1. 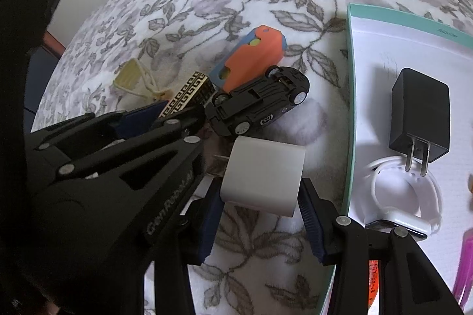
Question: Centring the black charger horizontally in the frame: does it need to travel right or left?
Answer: left

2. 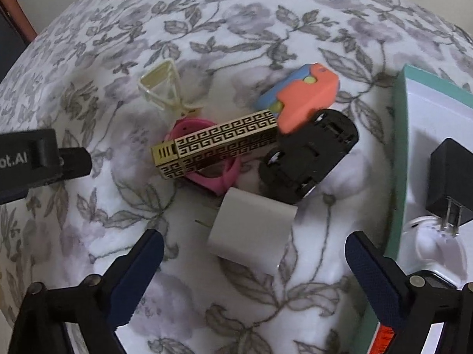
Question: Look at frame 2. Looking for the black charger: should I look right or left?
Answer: right

